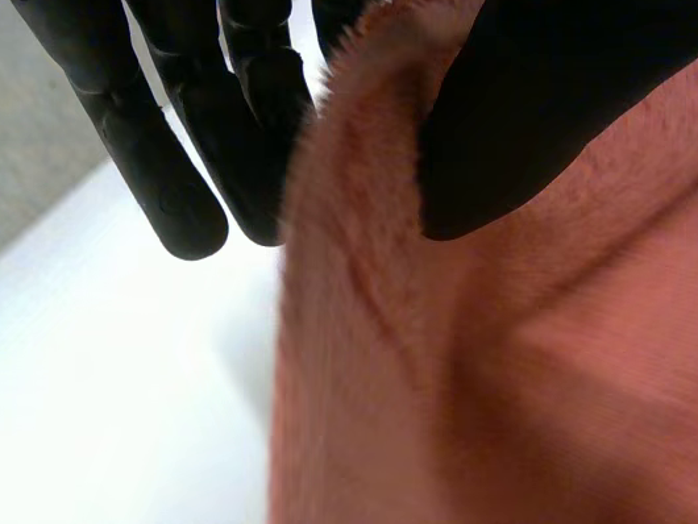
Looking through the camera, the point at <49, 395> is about 32.2 cm away.
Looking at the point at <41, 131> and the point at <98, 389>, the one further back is the point at <41, 131>.
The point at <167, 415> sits 26.9 cm from the camera.
